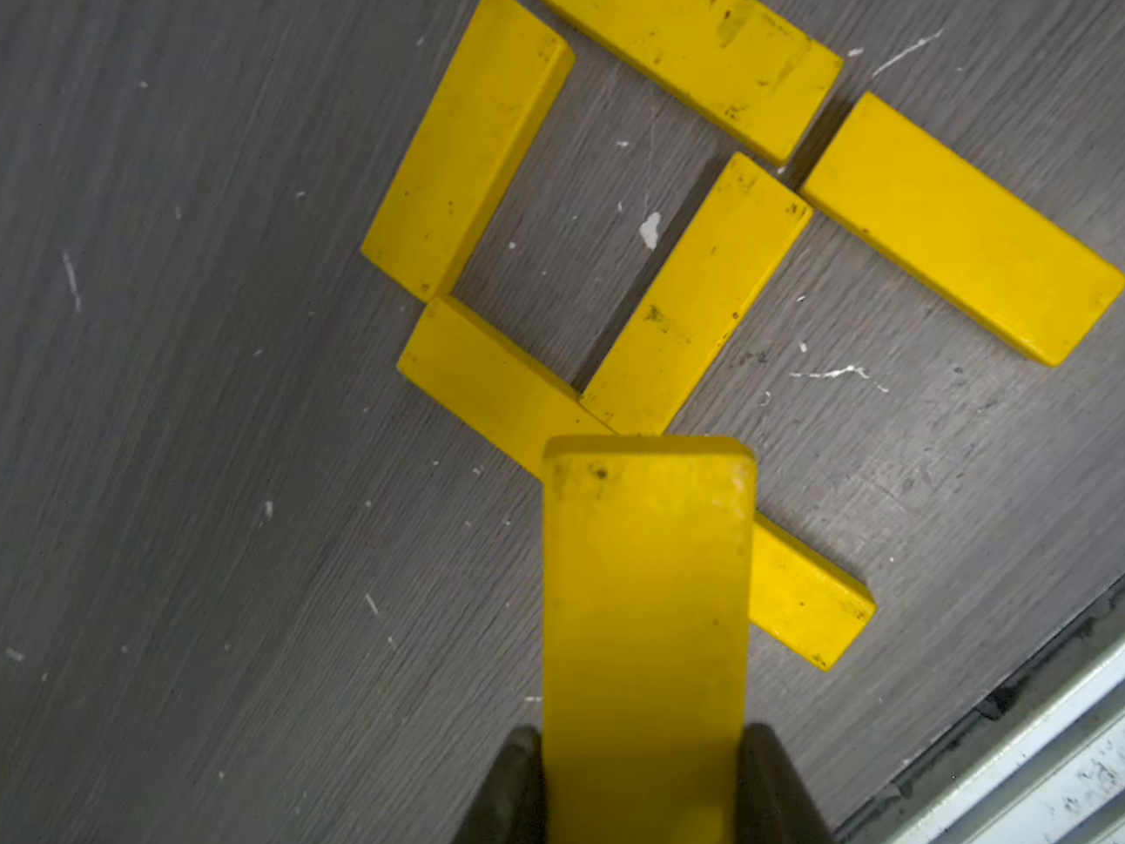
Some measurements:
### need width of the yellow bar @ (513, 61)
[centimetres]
approx. 3.3 centimetres

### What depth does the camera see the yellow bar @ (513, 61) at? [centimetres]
approx. 18.0 centimetres

